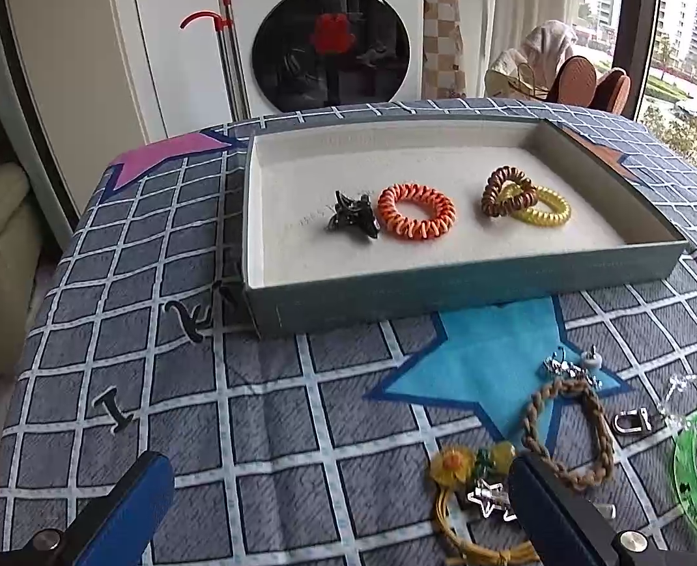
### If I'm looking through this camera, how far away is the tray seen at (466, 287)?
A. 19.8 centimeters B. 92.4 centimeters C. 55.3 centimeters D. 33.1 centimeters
A. 19.8 centimeters

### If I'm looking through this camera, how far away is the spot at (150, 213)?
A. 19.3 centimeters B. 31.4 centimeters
B. 31.4 centimeters

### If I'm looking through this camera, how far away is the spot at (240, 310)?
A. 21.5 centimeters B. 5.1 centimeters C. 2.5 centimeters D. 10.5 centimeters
A. 21.5 centimeters

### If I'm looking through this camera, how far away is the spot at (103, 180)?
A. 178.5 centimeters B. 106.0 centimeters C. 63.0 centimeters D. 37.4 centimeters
D. 37.4 centimeters

